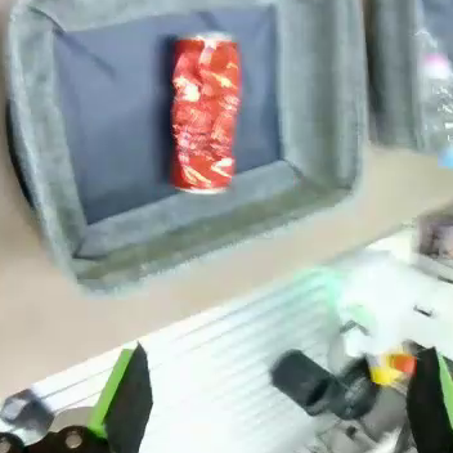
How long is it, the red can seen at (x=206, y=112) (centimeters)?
12.6
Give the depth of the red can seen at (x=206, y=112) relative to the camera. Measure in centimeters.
35.6
